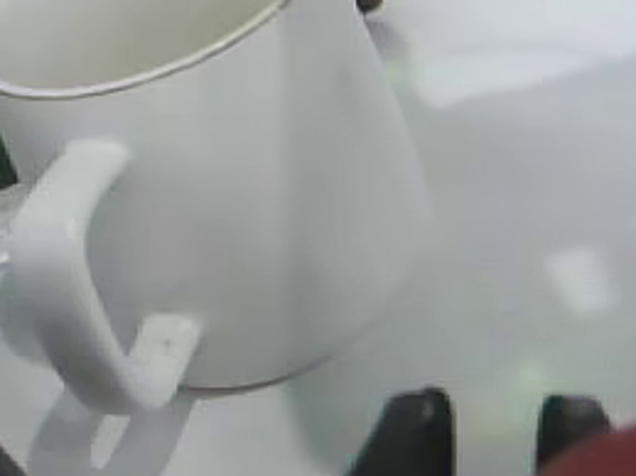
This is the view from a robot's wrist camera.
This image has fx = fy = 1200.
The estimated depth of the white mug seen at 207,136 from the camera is 0.24 meters.
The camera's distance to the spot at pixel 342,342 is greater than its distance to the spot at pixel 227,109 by 0.04 meters.
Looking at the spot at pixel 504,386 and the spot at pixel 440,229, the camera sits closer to the spot at pixel 504,386.
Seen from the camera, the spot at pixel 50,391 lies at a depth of 0.30 meters.
